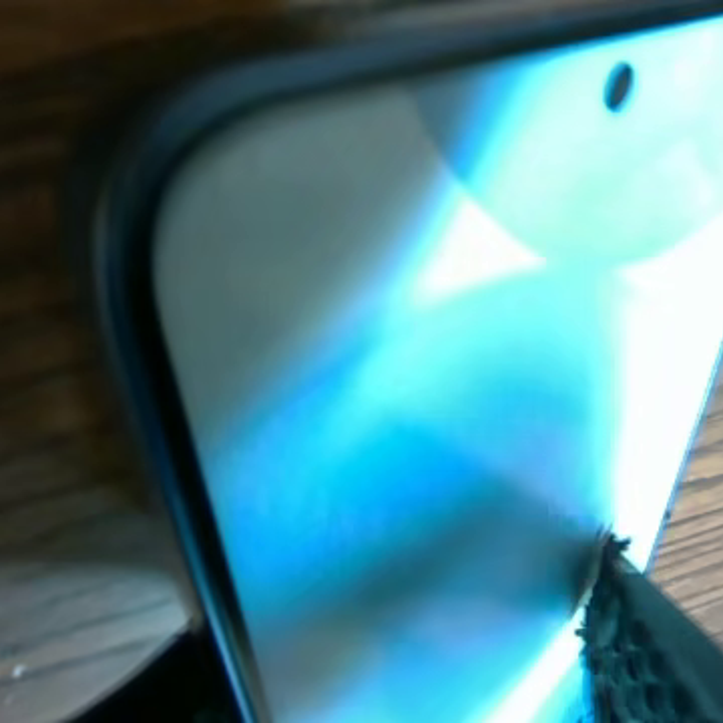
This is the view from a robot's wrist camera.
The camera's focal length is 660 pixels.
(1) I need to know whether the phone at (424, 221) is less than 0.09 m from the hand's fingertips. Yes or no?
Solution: Yes.
